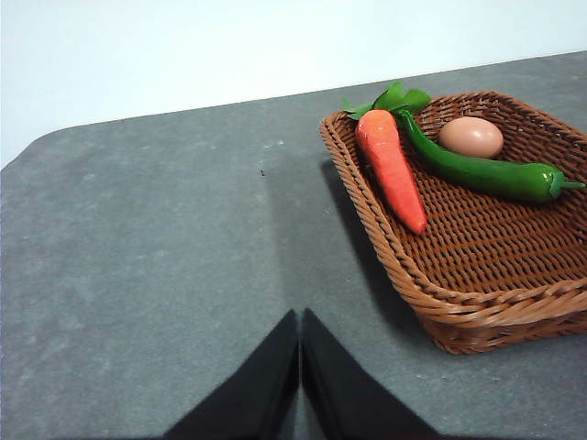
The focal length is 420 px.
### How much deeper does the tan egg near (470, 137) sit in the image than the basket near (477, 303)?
About 7.9 inches

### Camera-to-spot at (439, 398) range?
About 8.9 inches

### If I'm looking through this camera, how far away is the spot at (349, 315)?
About 11.1 inches

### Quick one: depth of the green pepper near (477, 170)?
About 14.2 inches

